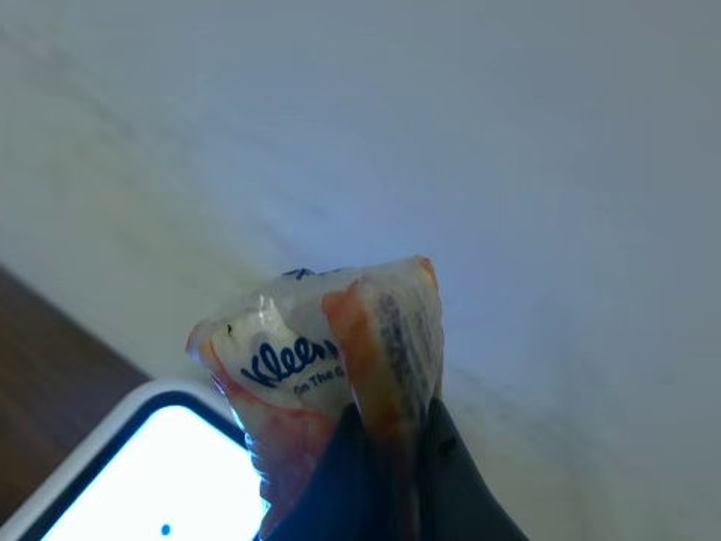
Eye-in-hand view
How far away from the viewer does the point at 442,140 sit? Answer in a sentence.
The range from the camera to the point at 442,140 is 17.9cm.

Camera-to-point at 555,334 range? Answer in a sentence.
The picture puts the point at 555,334 at a depth of 19.3cm.

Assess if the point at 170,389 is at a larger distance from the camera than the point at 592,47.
yes

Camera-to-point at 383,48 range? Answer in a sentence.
The distance between the lens and the point at 383,48 is 17.6cm.

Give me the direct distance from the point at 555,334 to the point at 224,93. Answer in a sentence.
A string stretched from the point at 555,334 to the point at 224,93 would measure 16.7cm.

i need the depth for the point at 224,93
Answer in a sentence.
From the lens, the point at 224,93 is about 20.4cm away.

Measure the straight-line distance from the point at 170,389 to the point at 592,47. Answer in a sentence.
distance from the point at 170,389 to the point at 592,47 is roughly 21.1cm

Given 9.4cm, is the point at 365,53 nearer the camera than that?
no

